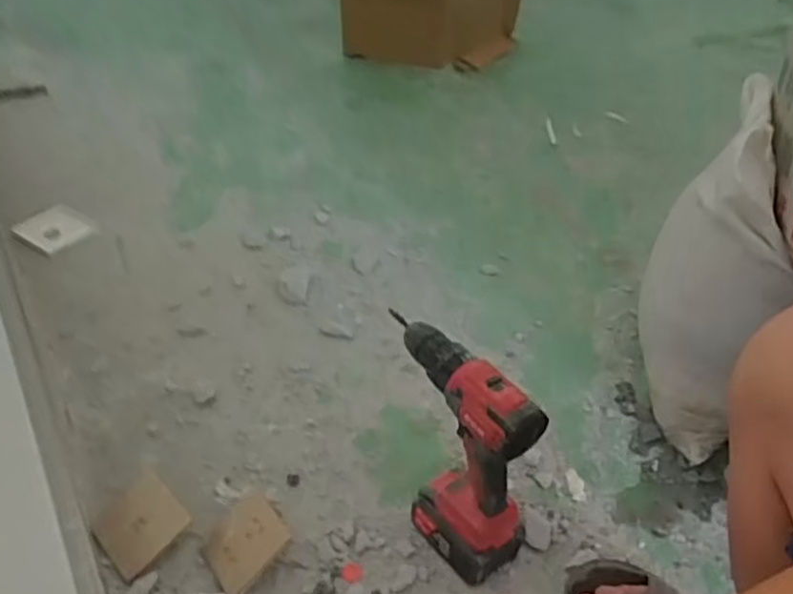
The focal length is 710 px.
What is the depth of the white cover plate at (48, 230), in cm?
110.6
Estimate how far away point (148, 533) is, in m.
0.748
